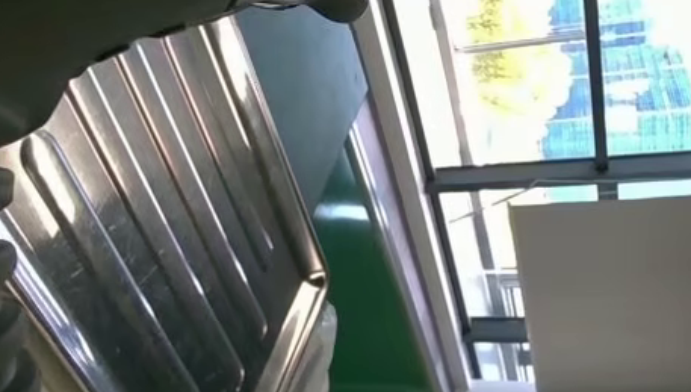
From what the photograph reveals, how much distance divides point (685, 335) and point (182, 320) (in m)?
2.641

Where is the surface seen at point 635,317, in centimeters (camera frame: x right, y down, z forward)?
(115.9, 48.0, 259.1)

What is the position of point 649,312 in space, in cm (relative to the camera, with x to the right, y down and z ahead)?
(119.9, 45.7, 255.8)

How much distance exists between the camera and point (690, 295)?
246.0cm

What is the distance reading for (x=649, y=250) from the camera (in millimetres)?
2430

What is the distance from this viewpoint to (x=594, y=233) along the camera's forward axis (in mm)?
2477

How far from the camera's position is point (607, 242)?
247.8 cm

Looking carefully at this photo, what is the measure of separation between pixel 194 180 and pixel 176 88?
0.057 m

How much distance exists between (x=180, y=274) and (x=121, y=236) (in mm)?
53

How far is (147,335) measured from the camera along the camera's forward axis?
0.352 meters

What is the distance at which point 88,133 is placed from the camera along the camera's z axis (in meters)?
0.321

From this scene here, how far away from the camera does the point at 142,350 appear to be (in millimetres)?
347

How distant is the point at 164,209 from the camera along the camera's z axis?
14.68 inches

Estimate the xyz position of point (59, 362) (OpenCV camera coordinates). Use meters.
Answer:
(-0.123, 0.071, 0.292)

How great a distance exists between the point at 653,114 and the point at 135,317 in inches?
98.75

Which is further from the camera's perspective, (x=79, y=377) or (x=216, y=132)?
(x=216, y=132)

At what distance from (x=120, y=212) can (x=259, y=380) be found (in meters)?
0.176

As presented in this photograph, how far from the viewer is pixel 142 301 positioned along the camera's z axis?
35.1 cm

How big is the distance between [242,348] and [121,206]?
146 mm
